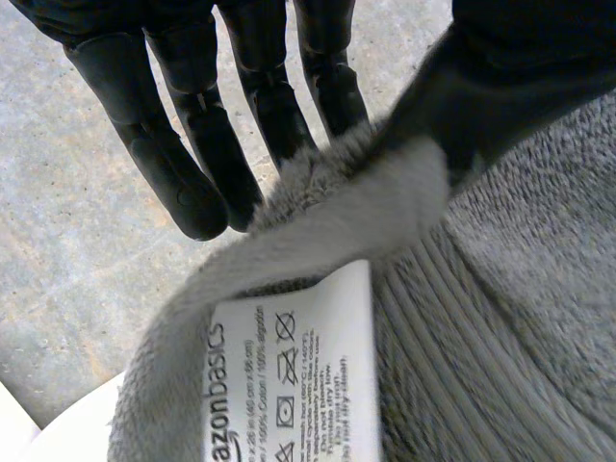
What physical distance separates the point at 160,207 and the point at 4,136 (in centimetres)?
18.7

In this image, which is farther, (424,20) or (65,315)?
(424,20)

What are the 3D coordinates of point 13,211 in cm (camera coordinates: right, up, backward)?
(-34.8, 2.7, -44.1)

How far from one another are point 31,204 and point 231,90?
0.278 meters

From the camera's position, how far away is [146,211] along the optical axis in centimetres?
47.5

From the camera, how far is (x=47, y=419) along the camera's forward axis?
45.8 centimetres

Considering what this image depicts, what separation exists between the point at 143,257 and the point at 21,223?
142 mm

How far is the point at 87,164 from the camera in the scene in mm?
455

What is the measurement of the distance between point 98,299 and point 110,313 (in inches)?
0.87

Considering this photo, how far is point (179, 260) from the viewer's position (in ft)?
1.602

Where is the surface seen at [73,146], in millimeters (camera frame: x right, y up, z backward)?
(-283, 105, -450)

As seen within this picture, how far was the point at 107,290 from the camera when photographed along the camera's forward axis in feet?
1.545

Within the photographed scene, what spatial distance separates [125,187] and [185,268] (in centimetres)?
12.5

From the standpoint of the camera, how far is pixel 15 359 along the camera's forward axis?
453 mm

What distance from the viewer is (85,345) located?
0.470m

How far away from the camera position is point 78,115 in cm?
44.8

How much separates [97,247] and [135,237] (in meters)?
0.046

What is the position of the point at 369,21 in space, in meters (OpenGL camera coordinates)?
(0.084, 0.297, -0.523)

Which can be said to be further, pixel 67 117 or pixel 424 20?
pixel 424 20

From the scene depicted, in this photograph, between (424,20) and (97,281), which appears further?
(424,20)

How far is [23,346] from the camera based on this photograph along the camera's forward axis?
1.490ft
